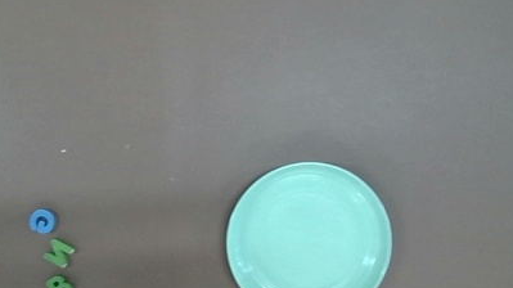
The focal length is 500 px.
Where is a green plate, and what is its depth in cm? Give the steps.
Pixel: (309, 241)
Opposite edges: (225, 243), (392, 243)
Size in the image = 392 - 225 = 167 px
True size ≈ 20.1 cm
Depth = focal length * true size / size in the image = 500 * 20.1 / 167 = 60.2 cm
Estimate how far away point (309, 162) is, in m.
0.594
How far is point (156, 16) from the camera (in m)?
0.611
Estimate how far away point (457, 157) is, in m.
0.609
